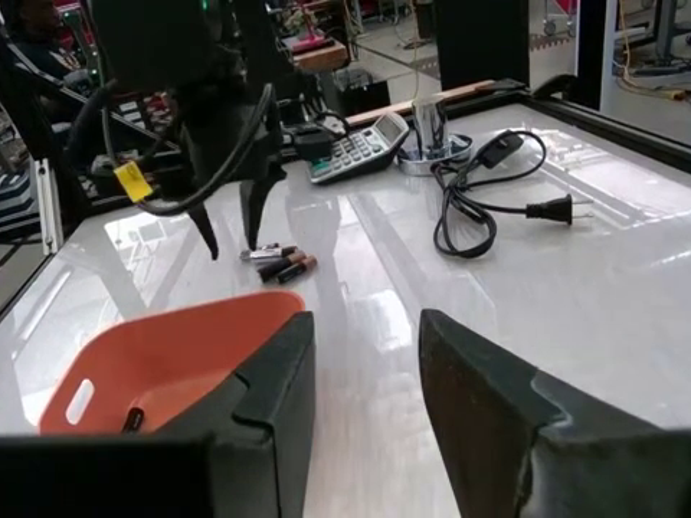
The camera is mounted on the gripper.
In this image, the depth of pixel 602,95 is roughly 2521 mm.
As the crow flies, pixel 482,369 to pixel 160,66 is 232 mm.
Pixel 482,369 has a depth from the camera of 76 mm.
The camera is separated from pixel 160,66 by 238 mm.
